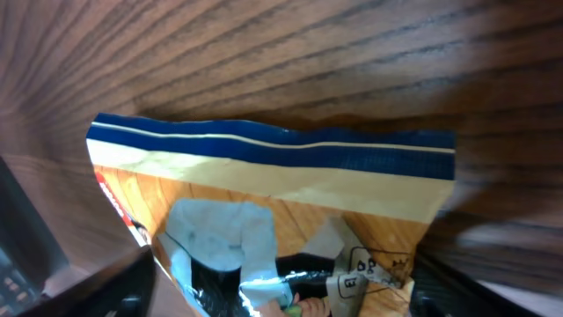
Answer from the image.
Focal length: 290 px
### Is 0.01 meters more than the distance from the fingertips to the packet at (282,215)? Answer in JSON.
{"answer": false}

